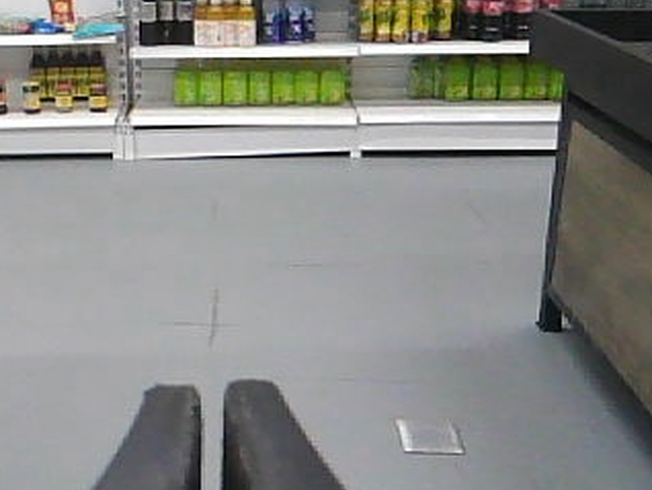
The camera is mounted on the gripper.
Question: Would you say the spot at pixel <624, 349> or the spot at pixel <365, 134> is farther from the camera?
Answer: The spot at pixel <365, 134>

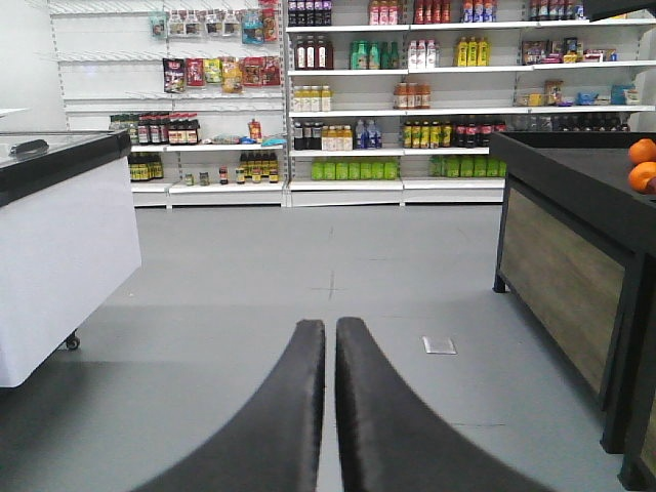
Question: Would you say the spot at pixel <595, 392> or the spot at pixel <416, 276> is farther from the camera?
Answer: The spot at pixel <416, 276>

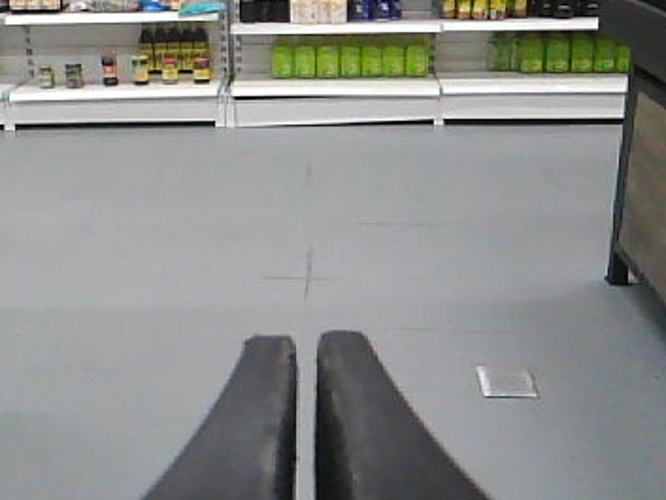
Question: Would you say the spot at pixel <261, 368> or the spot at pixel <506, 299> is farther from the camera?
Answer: The spot at pixel <506, 299>

